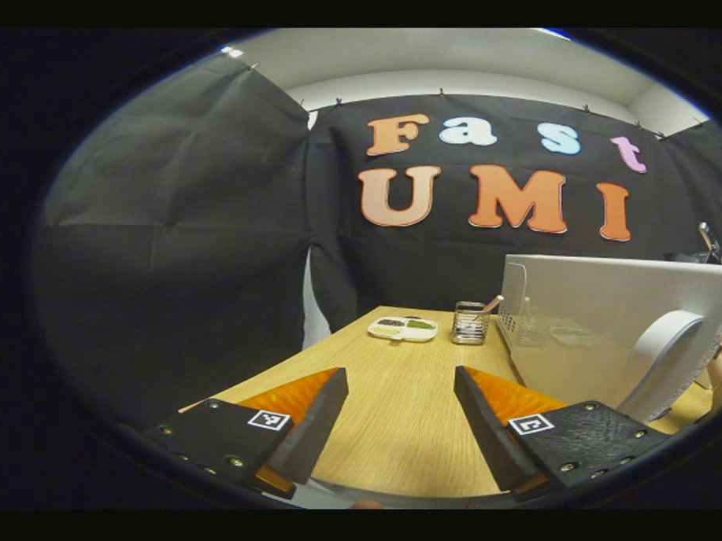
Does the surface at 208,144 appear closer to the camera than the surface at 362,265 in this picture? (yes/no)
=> Yes
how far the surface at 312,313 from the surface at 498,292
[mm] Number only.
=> 836
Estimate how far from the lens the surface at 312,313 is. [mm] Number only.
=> 1185
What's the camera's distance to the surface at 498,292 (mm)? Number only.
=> 836
